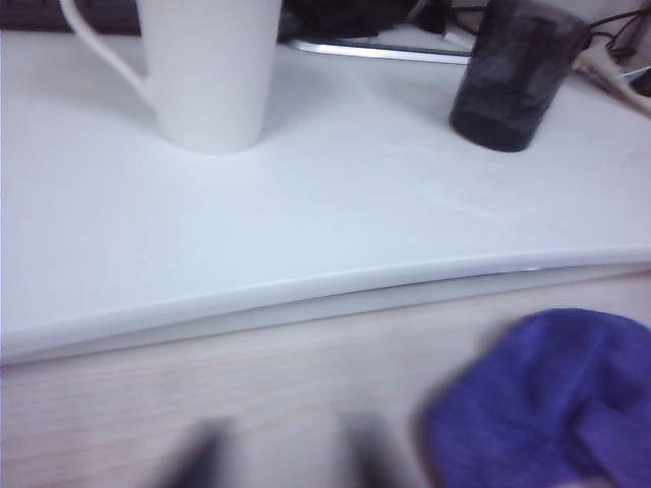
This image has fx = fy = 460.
The camera sees the spot at pixel (577, 430) at a depth of 8.7 in.
From the lens, the white cup near (210, 71) is about 10.4 in away.
The nearer to the camera, of the spot at pixel (128, 46) and the spot at pixel (371, 446), is the spot at pixel (371, 446).
Measured point to point, the white cup near (210, 71) and the spot at pixel (13, 403) are 7.6 in apart.
The spot at pixel (13, 403) sits 8.3 in from the camera.
The spot at pixel (209, 79) has a depth from the camera of 10.5 in.
Of the spot at pixel (630, 359) and the spot at pixel (111, 115), the one in front from the camera's view is the spot at pixel (630, 359).
